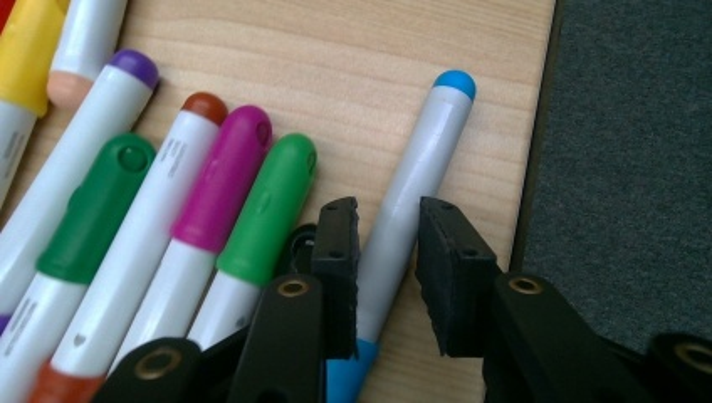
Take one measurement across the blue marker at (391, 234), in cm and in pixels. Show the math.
True span: about 1.1 cm
Edges: (373, 228), (414, 243)
Apparent span = sqrt((414 - 373)^2 + (243 - 228)^2) = 44 px
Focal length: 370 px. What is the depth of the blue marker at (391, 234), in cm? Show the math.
Depth = focal length * true span / apparent span = 370 * 1.1 / 44 = 9.3 cm
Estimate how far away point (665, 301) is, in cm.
74.7
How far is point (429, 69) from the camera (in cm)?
13.4
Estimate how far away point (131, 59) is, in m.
0.122
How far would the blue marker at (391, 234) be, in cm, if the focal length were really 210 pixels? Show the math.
Depth = focal length * true span / apparent span = 210 * 1.1 / 44 = 5.3 cm
